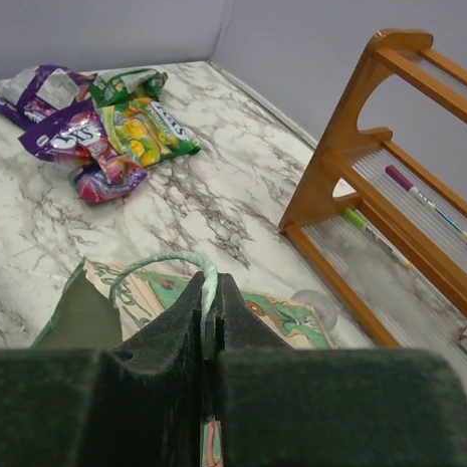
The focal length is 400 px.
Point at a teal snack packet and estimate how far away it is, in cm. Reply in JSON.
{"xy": [114, 87], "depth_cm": 67.7}
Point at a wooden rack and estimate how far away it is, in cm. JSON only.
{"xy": [396, 52], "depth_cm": 40.4}
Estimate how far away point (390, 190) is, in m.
0.48
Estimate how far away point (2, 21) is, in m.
0.67
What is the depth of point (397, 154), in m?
0.55
